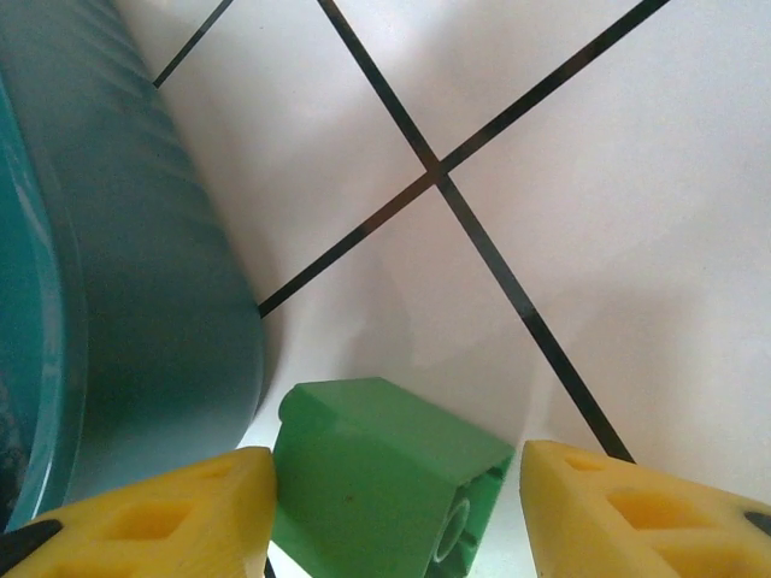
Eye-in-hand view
Q1. Fingertips: closer than 3 cm to the green brick? Answer in JSON.
A1. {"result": true}

